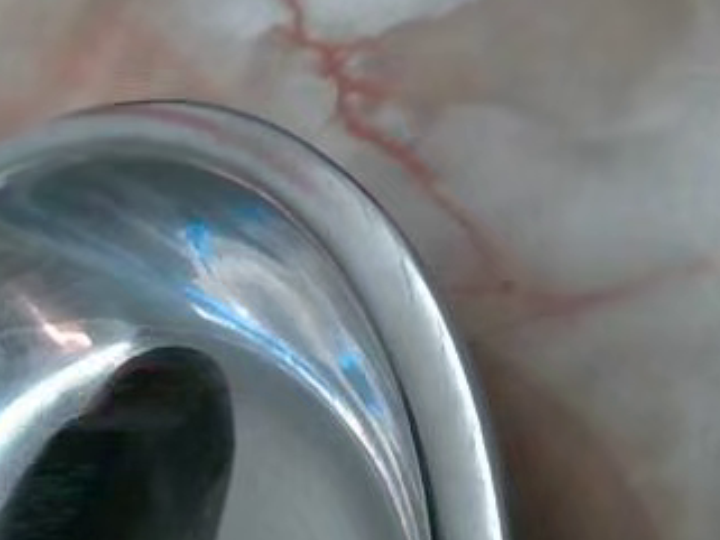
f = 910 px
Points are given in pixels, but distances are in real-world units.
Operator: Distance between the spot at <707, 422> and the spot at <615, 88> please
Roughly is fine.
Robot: Around 6 centimeters, point to point.
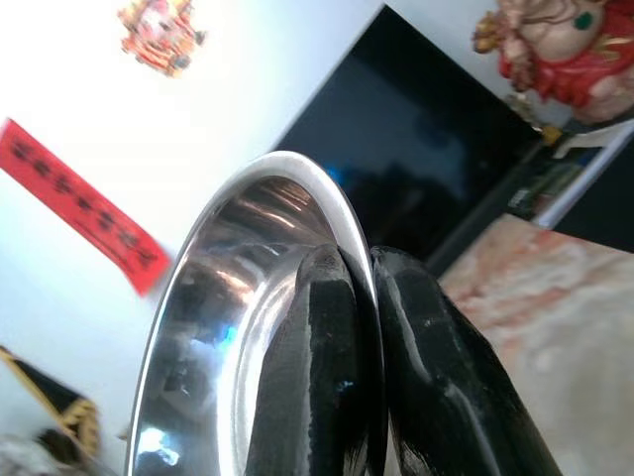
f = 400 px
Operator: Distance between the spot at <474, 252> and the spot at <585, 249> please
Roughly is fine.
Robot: Around 30 centimeters, point to point.
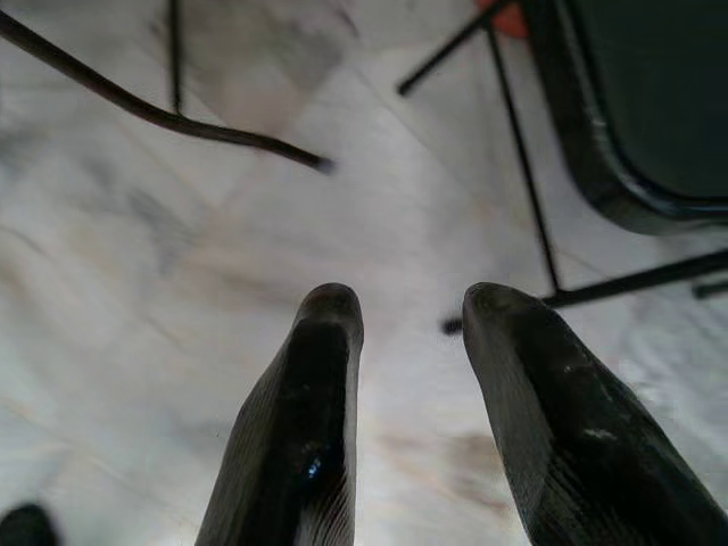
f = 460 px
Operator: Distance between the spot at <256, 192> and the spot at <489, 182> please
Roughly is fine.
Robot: Around 41 centimeters, point to point.
